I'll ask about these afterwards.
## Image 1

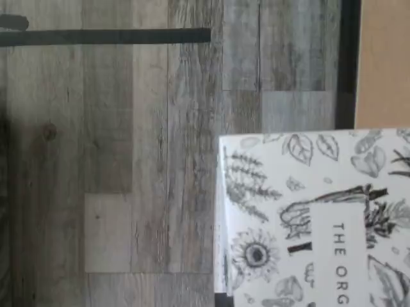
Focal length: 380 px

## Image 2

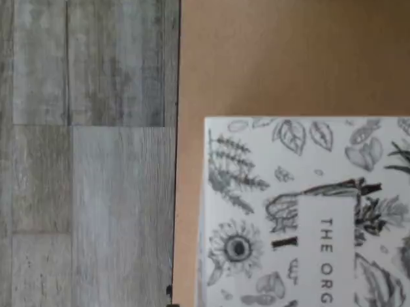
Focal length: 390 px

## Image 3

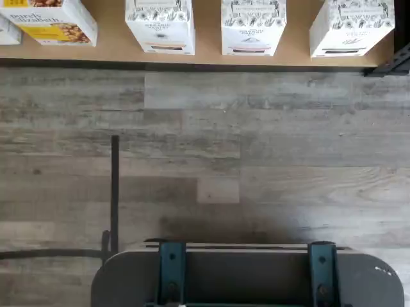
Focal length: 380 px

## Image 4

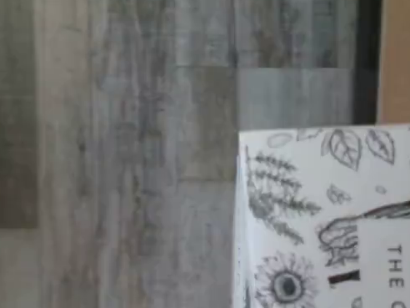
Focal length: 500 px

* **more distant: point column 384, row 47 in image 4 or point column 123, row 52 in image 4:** Point column 123, row 52 in image 4
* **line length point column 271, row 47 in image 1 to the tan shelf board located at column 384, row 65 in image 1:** 0.141m
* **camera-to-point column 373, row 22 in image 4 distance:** 0.402m
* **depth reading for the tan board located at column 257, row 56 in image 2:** 0.287m
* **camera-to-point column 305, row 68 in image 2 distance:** 0.287m
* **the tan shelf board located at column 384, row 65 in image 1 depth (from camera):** 0.435m
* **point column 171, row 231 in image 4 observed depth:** 0.436m
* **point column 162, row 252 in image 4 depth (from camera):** 0.438m
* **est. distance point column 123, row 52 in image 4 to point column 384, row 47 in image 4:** 0.210m
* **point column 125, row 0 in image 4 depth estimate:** 0.425m
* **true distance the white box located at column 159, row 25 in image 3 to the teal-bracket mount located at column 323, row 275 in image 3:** 0.537m
